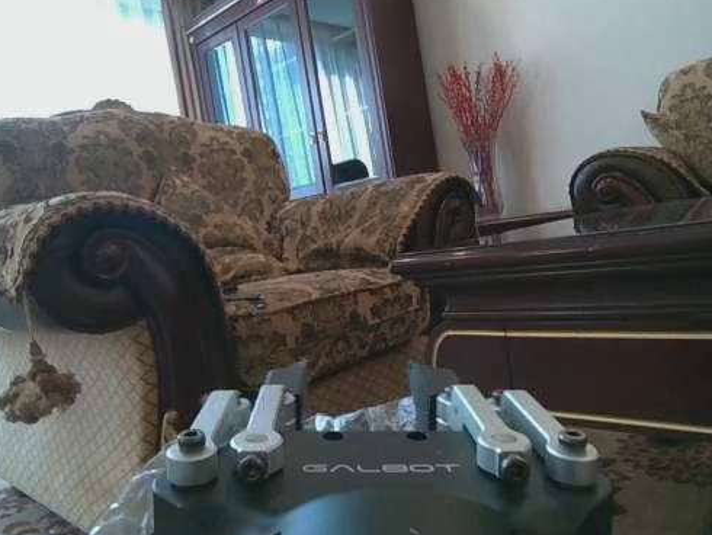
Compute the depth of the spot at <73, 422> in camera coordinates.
1.02m
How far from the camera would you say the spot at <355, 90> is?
2.80m
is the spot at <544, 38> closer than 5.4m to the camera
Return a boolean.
true
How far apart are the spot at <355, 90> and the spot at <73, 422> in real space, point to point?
2.19m
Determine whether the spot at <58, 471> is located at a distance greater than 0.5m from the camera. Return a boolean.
true
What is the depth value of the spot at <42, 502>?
1.12m
